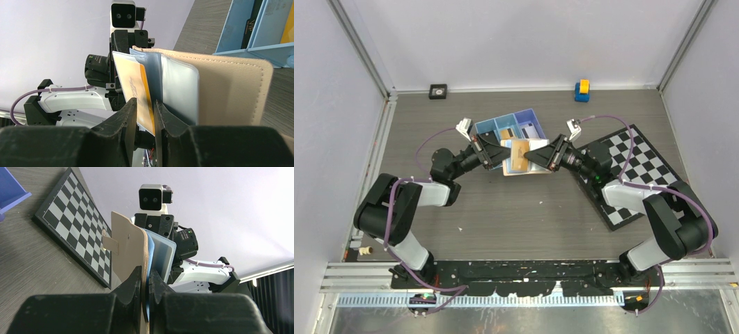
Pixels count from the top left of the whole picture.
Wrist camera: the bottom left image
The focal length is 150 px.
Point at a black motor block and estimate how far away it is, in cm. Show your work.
Position in the image: (185, 241)
Opposite edges: (182, 230), (190, 257)
Size in the image = sqrt((190 - 182)**2 + (257 - 230)**2) = 28 px
True size ~ 6.5 cm
Depth = focal length * true size / size in the image = 150 * 6.5 / 28 = 34.8 cm
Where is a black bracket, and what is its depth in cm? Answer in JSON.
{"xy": [154, 224], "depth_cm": 26.0}
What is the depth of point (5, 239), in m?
0.243
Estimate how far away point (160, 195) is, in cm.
26.6
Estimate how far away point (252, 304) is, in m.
0.032
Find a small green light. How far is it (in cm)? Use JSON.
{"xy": [190, 231], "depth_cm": 33.7}
